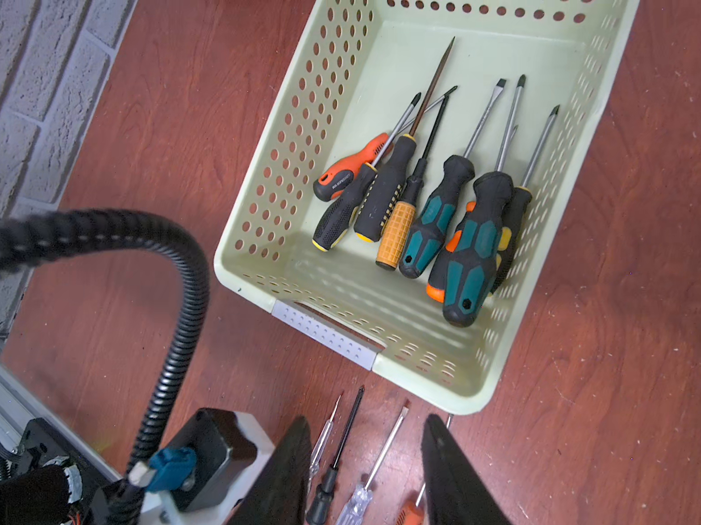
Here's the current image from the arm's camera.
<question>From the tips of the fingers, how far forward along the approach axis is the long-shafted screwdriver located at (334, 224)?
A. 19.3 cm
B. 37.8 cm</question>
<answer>A</answer>
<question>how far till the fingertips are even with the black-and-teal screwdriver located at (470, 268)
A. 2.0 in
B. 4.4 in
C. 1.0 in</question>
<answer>B</answer>
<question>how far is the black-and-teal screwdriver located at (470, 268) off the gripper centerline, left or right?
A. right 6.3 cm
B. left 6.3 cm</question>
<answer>A</answer>
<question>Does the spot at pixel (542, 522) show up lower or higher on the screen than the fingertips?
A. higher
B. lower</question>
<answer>B</answer>
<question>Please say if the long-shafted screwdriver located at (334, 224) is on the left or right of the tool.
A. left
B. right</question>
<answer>A</answer>
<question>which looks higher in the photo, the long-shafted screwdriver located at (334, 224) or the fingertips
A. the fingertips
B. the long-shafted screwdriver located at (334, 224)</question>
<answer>B</answer>
